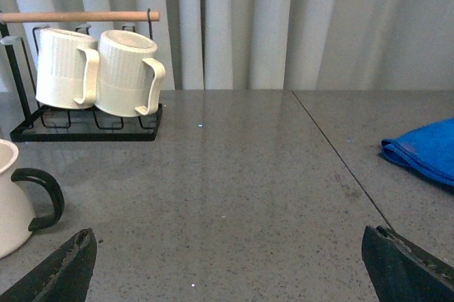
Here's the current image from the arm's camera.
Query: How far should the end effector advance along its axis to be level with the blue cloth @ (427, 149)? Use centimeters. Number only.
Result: 30.3
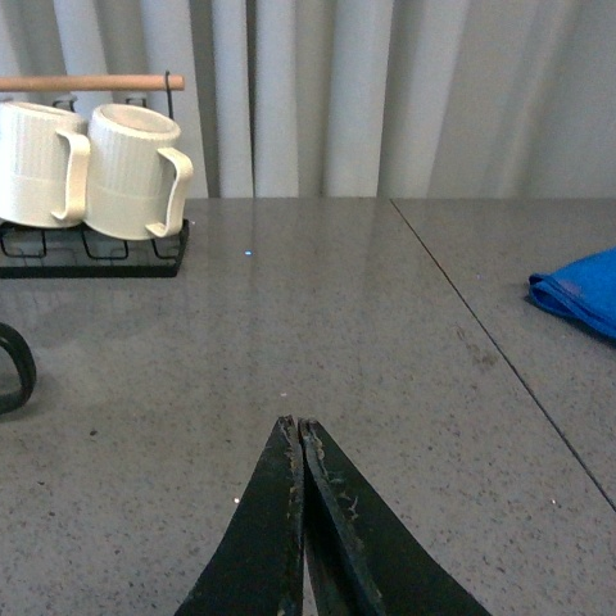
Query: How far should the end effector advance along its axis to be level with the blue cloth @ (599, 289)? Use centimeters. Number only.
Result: 30.6
